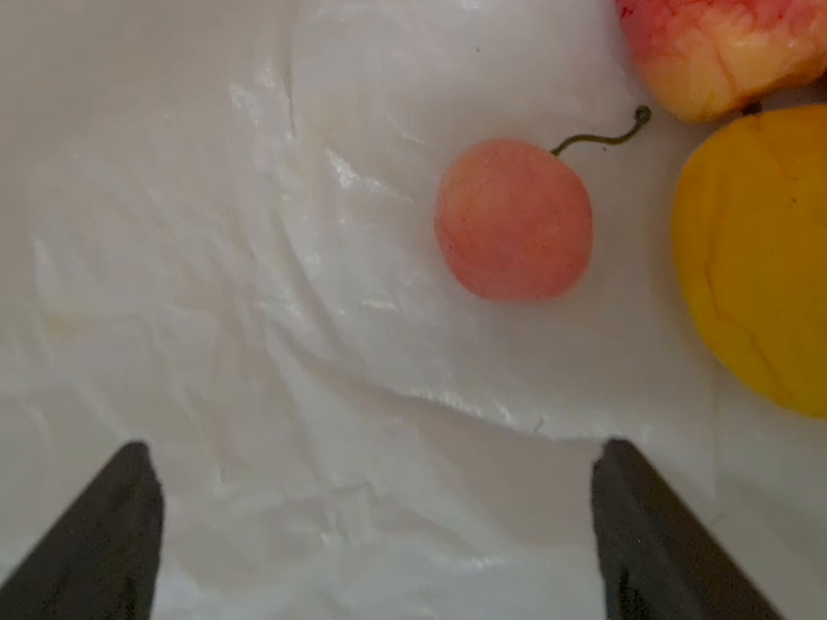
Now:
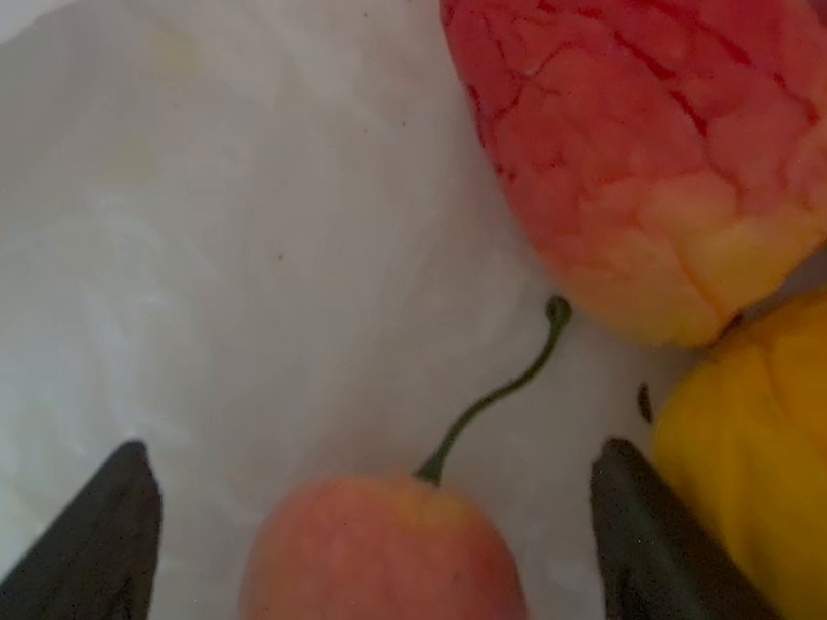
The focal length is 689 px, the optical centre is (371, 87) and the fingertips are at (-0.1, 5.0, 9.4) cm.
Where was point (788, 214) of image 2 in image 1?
[781, 33]
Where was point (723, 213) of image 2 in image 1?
[745, 27]
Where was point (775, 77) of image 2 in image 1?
out of view
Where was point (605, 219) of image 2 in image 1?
[680, 23]
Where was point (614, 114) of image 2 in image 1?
out of view
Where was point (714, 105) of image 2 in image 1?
out of view
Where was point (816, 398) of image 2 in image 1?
[776, 131]
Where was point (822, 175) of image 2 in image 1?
[806, 19]
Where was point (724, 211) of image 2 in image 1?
[746, 26]
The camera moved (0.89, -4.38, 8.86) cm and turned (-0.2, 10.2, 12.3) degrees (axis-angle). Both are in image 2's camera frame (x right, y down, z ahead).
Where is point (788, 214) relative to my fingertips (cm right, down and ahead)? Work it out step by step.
Same point in image 1: (781, 33)
Lens distortion: small
Corrected for the turn = (781, 33) rotated by (0.2, -10.2, -12.3) degrees = (612, -32)
Shift in y = -32 - 214 = -246 px
Pixels from centre = -32 - 87 = -119 px
Depth = (focal length * move down - pixels from centre * move ahead) / shift = (689 * (-4.38) - (-119) * 8.86) / (-246) = (-3017.82 - (-1054.34)) / (-246) = -1963.48 / (-246) = 8.0 cm
Right of the camera = (x - centre x) * depth / focal length = (788 - 371) * 8.0 / 689 = 4.8 cm
Down from the camera = (y - centre y) * depth / focal length = (214 - 87) * 8.0 / 689 = 1.5 cm
Offset = (right, down, depth) - fingertips = (4.8, 1.5, 8.0) - (-0.1, 5.0, 9.4) = (4.9, -3.5, -1.4) cm
Between the fingers? no
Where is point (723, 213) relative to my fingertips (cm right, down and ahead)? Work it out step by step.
Same point in image 1: (745, 27)
Lens distortion: small
Corrected for the turn = (745, 27) rotated by (0.2, -10.2, -12.3) degrees = (580, -31)
Shift in y = -31 - 213 = -244 px
Pixels from centre = -31 - 87 = -118 px
Depth = (focal length * move down - pixels from centre * move ahead) / shift = (689 * (-4.38) - (-118) * 8.86) / (-244) = (-3017.82 - (-1045.48)) / (-244) = -1972.34 / (-244) = 8.1 cm
Right of the camera = (x - centre x) * depth / focal length = (723 - 371) * 8.1 / 689 = 4.1 cm
Down from the camera = (y - centre y) * depth / focal length = (213 - 87) * 8.1 / 689 = 1.5 cm
Offset = (right, down, depth) - fingertips = (4.1, 1.5, 8.1) - (-0.1, 5.0, 9.4) = (4.2, -3.5, -1.3) cm
Between the fingers? no
